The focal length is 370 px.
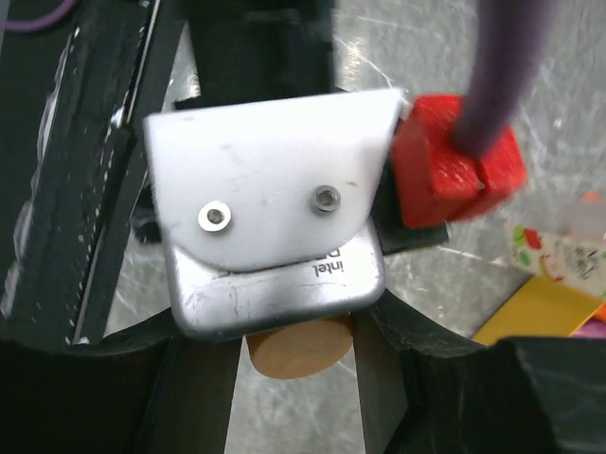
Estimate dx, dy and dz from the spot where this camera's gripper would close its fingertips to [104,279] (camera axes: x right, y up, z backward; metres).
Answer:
(-0.214, -0.040, -0.246)

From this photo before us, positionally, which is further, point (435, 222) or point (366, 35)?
point (366, 35)

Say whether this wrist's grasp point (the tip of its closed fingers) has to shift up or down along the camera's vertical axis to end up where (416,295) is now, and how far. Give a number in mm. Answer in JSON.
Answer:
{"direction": "down", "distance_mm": 65}

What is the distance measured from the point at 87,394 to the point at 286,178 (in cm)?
4.5

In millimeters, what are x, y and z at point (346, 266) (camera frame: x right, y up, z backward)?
(7, -8, -72)

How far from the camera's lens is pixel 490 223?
44.0 cm

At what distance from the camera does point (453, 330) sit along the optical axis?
450 millimetres

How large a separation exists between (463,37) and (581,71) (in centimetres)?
15.3

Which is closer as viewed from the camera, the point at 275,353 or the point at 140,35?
the point at 275,353

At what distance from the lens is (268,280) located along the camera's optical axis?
69 millimetres

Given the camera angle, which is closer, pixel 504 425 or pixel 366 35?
pixel 504 425

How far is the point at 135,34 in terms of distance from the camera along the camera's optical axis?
14.55 inches

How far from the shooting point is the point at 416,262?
43.4cm

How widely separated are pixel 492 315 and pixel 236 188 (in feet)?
1.538

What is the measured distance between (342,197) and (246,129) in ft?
0.074

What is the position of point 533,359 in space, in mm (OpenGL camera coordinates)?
(20, -12, -32)

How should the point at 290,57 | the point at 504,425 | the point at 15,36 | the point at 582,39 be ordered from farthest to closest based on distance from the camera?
the point at 582,39 > the point at 15,36 > the point at 290,57 > the point at 504,425

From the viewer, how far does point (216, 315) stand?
0.223 feet

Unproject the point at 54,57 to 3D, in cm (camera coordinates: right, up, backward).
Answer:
(-24.7, 16.2, -35.7)

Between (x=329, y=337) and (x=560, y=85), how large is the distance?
0.464m

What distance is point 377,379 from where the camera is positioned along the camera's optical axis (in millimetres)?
80

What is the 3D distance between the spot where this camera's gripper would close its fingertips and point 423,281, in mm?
324

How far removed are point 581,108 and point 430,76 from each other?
0.194 metres

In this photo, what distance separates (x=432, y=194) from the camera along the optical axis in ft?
0.188

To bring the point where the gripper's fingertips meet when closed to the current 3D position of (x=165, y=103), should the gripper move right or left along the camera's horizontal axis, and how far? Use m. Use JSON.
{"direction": "left", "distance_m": 0.143}

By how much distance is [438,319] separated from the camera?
1.463 ft

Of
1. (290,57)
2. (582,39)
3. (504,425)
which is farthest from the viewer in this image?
(582,39)
